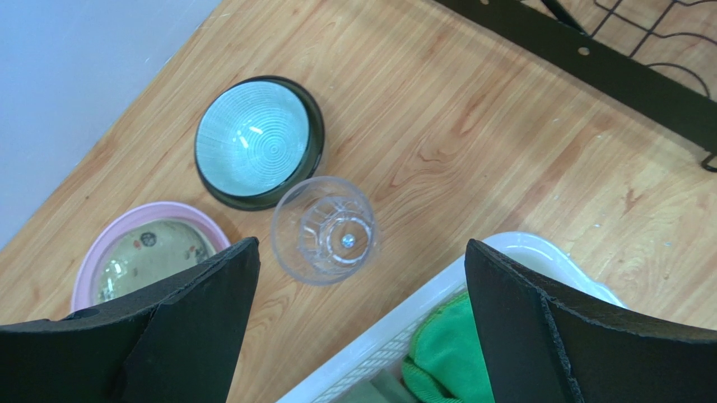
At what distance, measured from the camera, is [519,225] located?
33.1 cm

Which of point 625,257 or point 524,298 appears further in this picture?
point 625,257

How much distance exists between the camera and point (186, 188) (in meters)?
0.415

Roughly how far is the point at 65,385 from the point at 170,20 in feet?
1.576

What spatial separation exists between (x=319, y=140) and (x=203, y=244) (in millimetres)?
170

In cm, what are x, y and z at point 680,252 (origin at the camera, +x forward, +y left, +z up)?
(30.0, -26.5, -3.9)

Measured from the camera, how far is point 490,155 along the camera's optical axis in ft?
1.143

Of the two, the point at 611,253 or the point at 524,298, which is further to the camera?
the point at 611,253

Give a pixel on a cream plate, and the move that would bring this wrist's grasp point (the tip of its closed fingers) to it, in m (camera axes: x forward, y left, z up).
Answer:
(152, 256), offset (0.246, 0.231, -0.038)

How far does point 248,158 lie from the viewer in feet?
1.226

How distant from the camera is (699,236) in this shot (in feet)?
0.981

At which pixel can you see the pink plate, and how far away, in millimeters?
(93, 257), 389 millimeters

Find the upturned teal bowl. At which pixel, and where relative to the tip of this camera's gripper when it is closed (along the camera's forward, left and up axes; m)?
(258, 141), offset (0.228, 0.108, 0.085)

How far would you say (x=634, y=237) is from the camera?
1.014 ft

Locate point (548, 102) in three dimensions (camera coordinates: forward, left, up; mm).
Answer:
(346, -177, 98)

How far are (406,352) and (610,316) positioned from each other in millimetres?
243

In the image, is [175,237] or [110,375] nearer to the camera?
[110,375]

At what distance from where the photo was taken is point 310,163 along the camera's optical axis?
12.34 inches

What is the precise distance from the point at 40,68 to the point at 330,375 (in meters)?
0.411

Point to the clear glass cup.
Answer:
(324, 228)

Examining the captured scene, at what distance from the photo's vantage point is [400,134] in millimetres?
372
